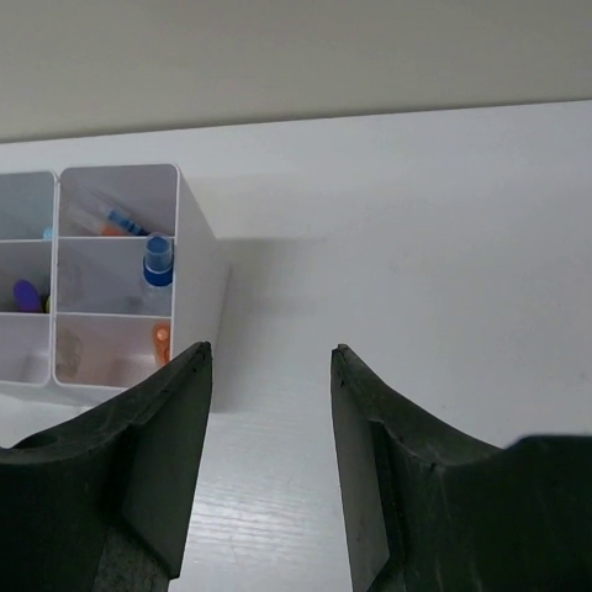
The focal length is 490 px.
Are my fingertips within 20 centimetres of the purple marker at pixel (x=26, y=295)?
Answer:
No.
